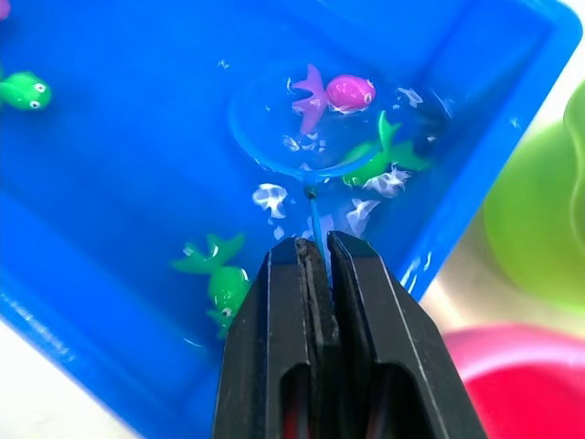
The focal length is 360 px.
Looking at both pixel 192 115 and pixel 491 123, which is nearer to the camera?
pixel 491 123

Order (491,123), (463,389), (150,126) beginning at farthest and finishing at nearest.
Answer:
1. (150,126)
2. (491,123)
3. (463,389)

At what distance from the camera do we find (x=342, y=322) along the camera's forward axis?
0.068m

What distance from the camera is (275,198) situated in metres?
0.166

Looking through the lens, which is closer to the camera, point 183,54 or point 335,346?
point 335,346

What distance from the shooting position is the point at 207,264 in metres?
0.156

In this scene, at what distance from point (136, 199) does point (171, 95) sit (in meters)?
0.058

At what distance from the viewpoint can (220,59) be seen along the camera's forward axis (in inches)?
7.45

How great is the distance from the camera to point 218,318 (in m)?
0.145

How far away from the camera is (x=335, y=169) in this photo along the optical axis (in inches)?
6.49

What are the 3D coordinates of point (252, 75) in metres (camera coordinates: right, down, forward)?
(-0.021, -0.074, 0.186)

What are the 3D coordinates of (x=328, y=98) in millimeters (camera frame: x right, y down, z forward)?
(19, -60, 181)

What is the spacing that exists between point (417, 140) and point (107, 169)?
0.152m

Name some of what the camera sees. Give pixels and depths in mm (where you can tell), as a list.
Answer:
- net (292, 129)
- pink fish (342, 91): 178 mm
- green fish (384, 157): 172 mm

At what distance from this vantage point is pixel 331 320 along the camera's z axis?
6.6cm

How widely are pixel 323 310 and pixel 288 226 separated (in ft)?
0.321

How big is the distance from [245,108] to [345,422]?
0.152 m

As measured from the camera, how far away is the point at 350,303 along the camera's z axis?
0.066 meters
